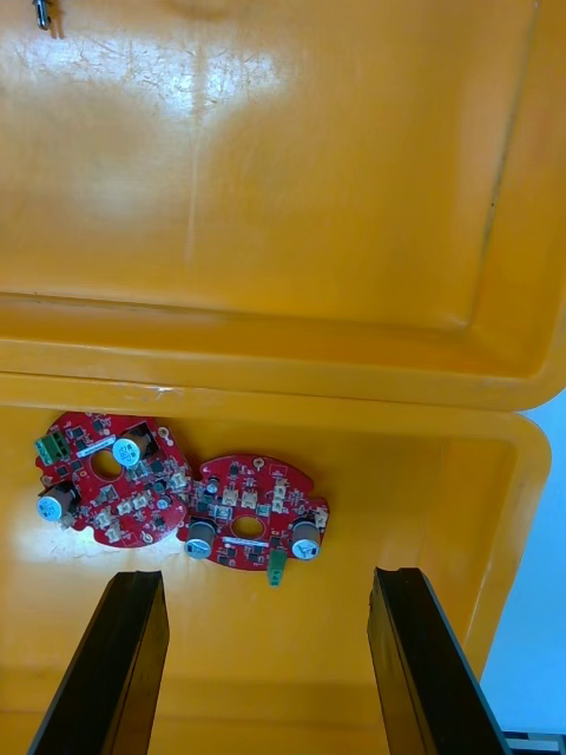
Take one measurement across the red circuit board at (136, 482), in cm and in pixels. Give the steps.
Actual size: about 8.9 cm
Opposite edges: (43, 475), (190, 487)
Apparent size = sqrt((190 - 43)^2 + (487 - 475)^2) = 147 px
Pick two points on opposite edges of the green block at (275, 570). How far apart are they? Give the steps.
Actual size: about 2.2 cm
Opposite edges: (274, 586), (278, 550)
Apparent size = sqrt((278 - 274)^2 + (586 - 550)^2) = 36 px
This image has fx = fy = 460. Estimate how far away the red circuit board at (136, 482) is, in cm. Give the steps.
Depth = focal length * actual size / apparent size = 460 * 8.9 / 147 = 27.9 cm
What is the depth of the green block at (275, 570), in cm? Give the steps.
Depth = focal length * actual size / apparent size = 460 * 2.2 / 36 = 28.1 cm
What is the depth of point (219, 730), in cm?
31.7
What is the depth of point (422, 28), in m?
0.211
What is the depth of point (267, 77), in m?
0.216
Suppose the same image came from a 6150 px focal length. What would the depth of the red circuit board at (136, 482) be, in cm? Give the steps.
Depth = focal length * actual size / apparent size = 6150 * 8.9 / 147 = 372.3 cm
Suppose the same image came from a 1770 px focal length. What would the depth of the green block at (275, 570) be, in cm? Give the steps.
Depth = focal length * actual size / apparent size = 1770 * 2.2 / 36 = 108.2 cm
